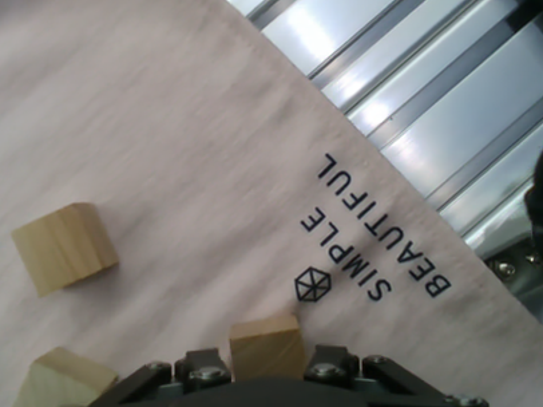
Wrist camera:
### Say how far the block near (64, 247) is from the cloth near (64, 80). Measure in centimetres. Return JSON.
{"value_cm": 8.0}

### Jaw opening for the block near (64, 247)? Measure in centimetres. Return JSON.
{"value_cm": 3.6}

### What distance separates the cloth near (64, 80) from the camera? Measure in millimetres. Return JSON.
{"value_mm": 278}

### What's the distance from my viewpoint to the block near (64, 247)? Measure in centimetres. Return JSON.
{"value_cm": 24.9}

